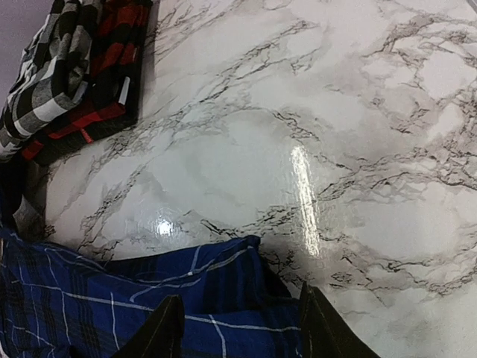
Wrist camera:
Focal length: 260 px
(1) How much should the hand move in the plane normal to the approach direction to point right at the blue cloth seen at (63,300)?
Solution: left by 229 mm and down by 180 mm
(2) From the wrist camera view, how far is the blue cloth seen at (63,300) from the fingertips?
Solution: 311 mm
